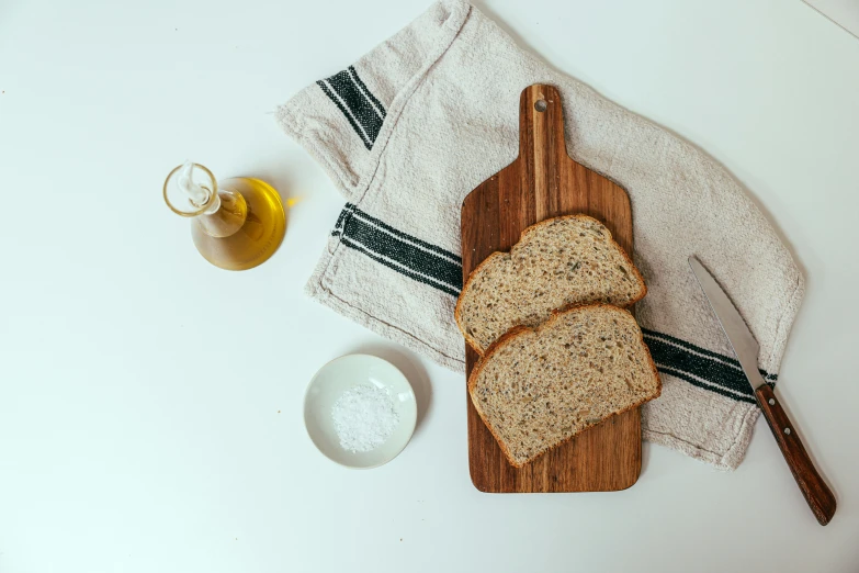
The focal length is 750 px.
- Tell which of the wooden cutting board and the kitchen knife is physically bigger.
- the wooden cutting board
- Before I go further, how long is the slice of bread at (561, 379)?
- 0.126 m
- At what distance from the camera does the wooden cutting board appear?
- 0.550 m
- Compute the depth of the white ceramic bowl in camera coordinates.
- 0.559 m
- Does the white ceramic bowl measure wider than 0.1 m across? Yes or no?
- no
